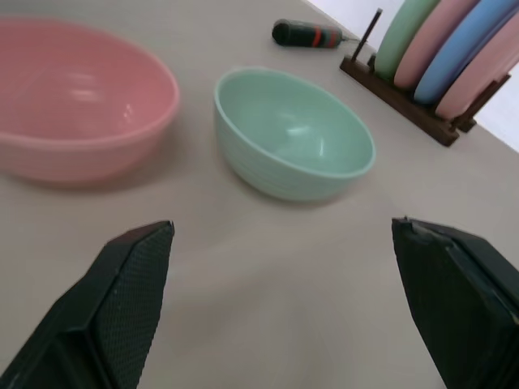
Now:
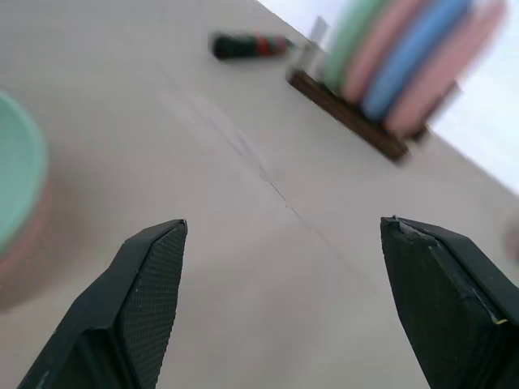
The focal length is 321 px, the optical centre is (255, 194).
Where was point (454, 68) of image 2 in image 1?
[509, 53]
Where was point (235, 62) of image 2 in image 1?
[294, 50]
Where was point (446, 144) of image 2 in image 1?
[492, 137]
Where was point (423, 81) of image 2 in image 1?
[477, 66]
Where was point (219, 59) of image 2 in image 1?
[280, 46]
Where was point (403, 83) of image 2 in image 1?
[456, 69]
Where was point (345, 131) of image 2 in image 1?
[395, 116]
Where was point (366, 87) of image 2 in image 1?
[418, 73]
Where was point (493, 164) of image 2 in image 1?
out of view
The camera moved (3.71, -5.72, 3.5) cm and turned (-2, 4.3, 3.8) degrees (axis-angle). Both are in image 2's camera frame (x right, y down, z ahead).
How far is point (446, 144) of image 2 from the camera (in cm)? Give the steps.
Match in image 1: (492, 137)
Lens distortion: small
Without the rotation = (492, 137) rotated by (2, -4.3, -3.8) degrees = (454, 114)
Disparity in y = 114 - 144 = -30 px
Pixels from centre = 114 - 194 = -80 px
Depth = (focal length * move down - pixels from centre * move ahead) / disparity = (321 * (-5.72) - (-80) * 3.5) / (-30) = (-1836.12 - (-280)) / (-30) = -1556.12 / (-30) = 51.9 cm
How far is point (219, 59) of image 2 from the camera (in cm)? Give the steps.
Match in image 1: (280, 46)
Lens distortion: small
Without the rotation = (280, 46) rotated by (2, -4.3, -3.8) degrees = (246, 32)
Disparity in x = 246 - 219 = 27 px
Pixels from centre = 246 - 255 = -9 px
Depth = (focal length * move right - pixels from centre * move ahead) / disparity = (321 * 3.71 - (-9) * 3.5) / 27 = (1190.91 - (-31.5)) / 27 = 1222.41 / 27 = 45.3 cm
